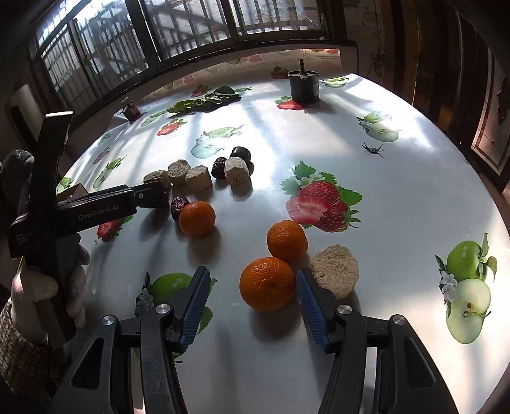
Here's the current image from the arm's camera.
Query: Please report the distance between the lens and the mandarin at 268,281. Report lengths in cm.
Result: 10.9 cm
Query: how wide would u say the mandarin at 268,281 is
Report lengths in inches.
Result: 1.4 in
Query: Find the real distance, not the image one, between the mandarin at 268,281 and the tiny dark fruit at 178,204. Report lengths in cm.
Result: 12.2 cm
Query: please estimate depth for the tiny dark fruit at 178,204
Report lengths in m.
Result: 0.184 m
